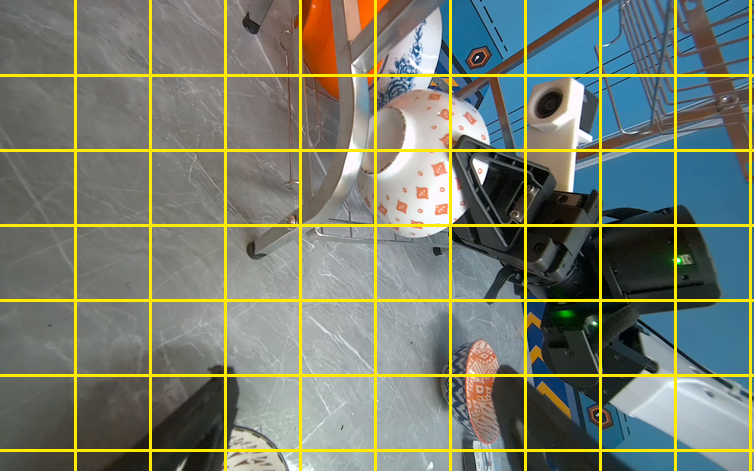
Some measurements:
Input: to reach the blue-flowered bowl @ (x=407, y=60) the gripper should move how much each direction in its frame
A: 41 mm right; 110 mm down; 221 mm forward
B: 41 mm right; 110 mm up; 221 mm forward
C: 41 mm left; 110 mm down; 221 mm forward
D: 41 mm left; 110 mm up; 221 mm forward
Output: B
